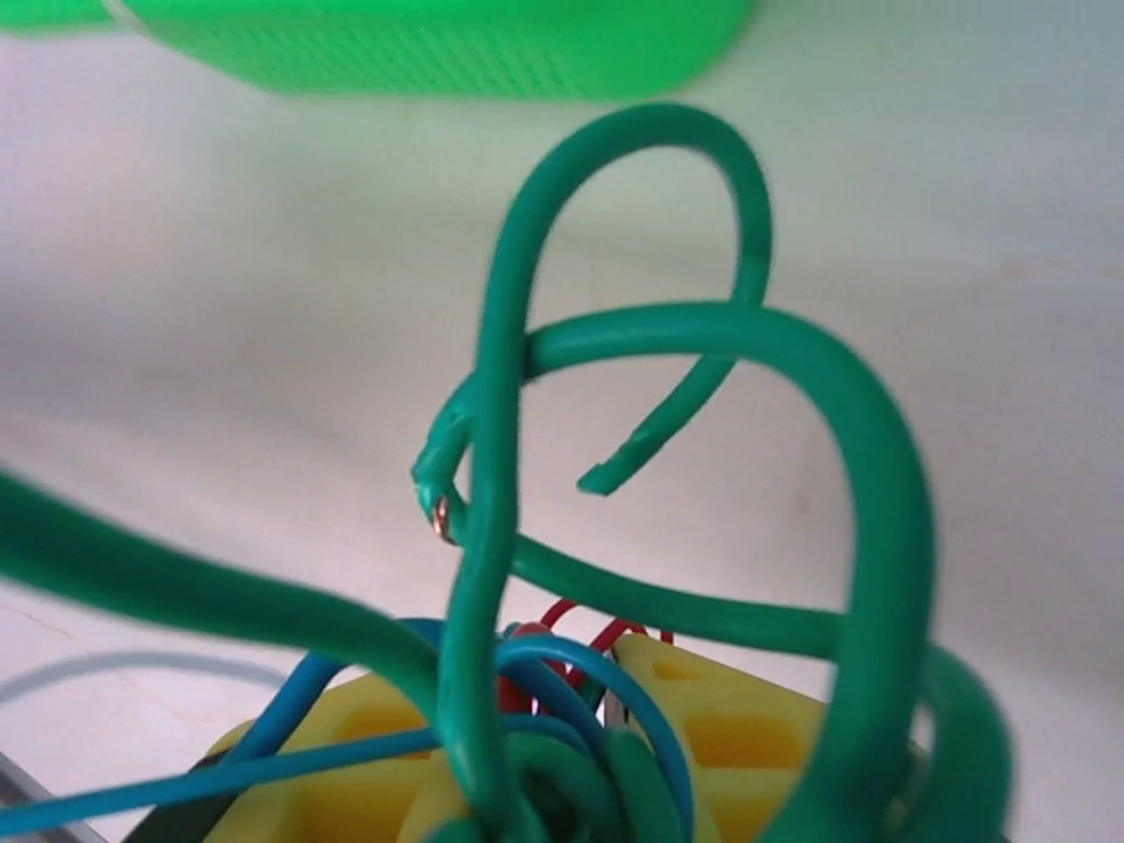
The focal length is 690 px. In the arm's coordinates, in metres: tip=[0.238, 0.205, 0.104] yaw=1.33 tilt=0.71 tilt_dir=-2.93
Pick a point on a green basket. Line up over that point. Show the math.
Green basket: pixel (485, 48)
Where the gripper would land: (568, 668)
Error right in the picture: about -0.045 m
Error up in the picture: about 0.145 m
Picture right, in the arm's axes = (cos(yaw), sin(yaw)) = (cos(1.33), sin(1.33)) = (0.238, 0.971)
Picture up, in the arm's axes = (-sin(yaw), cos(yaw)) = (-0.971, 0.238)
Move = error right * picture right + error up * picture up = -0.045 * (0.238, 0.971) + 0.145 * (-0.971, 0.238) = (-0.152, -0.009) m
New position = tip + move = (0.238, 0.205) + (-0.152, -0.009) = (0.086, 0.196) m
Length of the move = sqrt((-0.152)^2 + (-0.009)^2) = 0.152 m
Lined up to begin with (within 0.02 m)? 0.152 >= 0.02, so no
